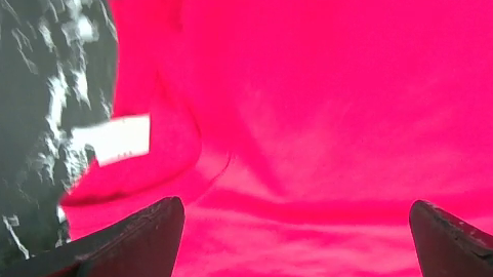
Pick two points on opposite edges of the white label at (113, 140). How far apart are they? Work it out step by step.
Physical size ≈ 2.9 cm
Edges: (109, 121), (118, 160)
Size in pixels = √((118 − 109)² + (160 − 121)²) = 40 px
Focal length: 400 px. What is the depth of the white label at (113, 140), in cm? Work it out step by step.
Depth = focal length × physical size / size in pixels = 400 × 2.9 / 40 = 29.0 cm
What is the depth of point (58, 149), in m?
0.293
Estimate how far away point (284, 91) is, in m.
0.279
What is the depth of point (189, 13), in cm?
25.9
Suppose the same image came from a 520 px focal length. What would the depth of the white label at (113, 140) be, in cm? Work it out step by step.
Depth = focal length × physical size / size in pixels = 520 × 2.9 / 40 = 37.7 cm
